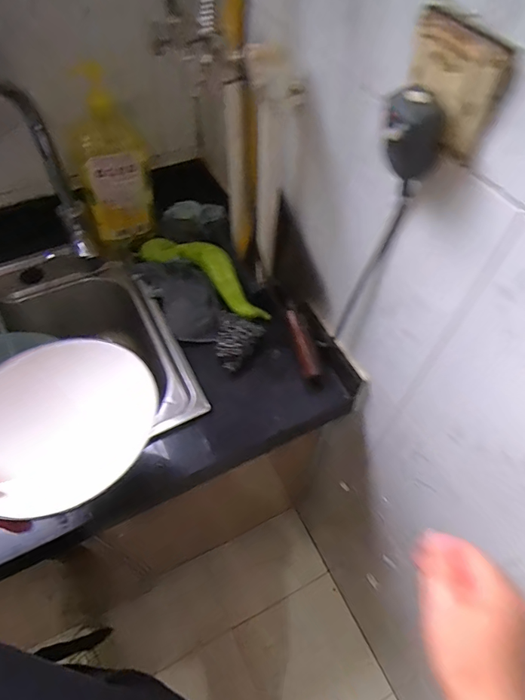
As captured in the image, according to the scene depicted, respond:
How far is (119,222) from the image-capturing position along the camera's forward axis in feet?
2.48

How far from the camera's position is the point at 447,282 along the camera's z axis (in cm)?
41.2

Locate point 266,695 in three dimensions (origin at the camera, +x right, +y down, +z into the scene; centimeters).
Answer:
(1.1, 87.9, 111.1)

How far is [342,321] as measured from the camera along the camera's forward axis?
0.58 meters

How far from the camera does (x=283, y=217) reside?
2.098 ft

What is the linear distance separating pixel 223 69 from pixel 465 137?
0.26 metres

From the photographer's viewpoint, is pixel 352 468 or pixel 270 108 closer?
pixel 270 108

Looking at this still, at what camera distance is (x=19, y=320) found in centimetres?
82.7

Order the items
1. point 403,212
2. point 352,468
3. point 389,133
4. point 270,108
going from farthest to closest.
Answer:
point 352,468 > point 270,108 > point 403,212 > point 389,133

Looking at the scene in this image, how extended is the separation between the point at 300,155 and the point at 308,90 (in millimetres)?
82

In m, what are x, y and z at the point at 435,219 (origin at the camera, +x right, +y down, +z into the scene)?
(0.156, -0.118, 0.393)

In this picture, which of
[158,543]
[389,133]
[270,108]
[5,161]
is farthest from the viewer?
[158,543]

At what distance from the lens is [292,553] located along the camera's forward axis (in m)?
1.23

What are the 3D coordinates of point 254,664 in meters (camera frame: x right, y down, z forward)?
(-0.021, 0.822, 1.144)

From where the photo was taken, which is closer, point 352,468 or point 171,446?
point 171,446

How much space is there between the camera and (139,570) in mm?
1097

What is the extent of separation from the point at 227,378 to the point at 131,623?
829mm

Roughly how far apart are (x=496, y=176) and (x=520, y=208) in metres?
0.03

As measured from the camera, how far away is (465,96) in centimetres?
30.7

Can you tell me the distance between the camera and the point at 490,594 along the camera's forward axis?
0.29 m

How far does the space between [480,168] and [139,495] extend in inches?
20.68

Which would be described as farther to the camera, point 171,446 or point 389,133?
point 171,446

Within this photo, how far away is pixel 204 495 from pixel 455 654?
0.95 metres
